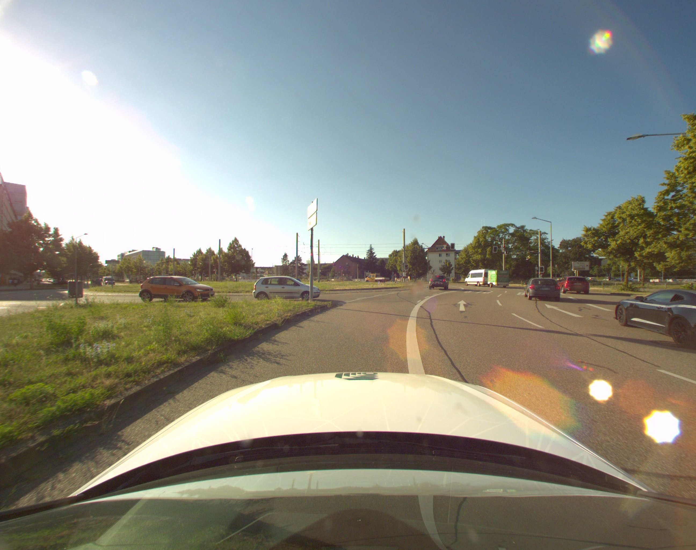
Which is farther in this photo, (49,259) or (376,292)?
(49,259)

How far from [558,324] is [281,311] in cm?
912

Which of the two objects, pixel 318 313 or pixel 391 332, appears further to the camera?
pixel 318 313

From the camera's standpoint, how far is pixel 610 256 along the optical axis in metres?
28.9

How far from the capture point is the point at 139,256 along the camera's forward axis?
249 ft

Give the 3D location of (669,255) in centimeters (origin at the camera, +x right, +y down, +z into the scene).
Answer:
(2450, -137, 2014)

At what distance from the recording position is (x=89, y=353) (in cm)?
399

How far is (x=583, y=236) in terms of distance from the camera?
93.1ft

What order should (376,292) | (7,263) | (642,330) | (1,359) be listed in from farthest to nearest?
1. (7,263)
2. (376,292)
3. (642,330)
4. (1,359)

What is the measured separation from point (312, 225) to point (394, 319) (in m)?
5.97

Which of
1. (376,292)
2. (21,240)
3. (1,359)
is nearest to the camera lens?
(1,359)

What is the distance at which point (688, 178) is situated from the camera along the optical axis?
1195 centimetres

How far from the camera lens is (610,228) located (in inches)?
1059

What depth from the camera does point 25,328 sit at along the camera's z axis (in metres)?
5.84

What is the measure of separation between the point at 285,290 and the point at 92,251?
84.1 meters

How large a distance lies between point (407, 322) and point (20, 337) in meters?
8.82

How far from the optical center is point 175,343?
14.9 feet

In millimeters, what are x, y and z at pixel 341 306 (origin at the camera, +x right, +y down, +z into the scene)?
(-564, 1558, 12493)

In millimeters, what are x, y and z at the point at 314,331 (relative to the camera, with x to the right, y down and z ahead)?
(-1028, 1529, 6991)

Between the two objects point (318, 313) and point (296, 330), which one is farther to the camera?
point (318, 313)

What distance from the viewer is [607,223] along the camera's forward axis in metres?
27.2

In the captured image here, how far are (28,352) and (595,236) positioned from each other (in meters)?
39.7

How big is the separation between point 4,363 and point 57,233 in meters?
64.2
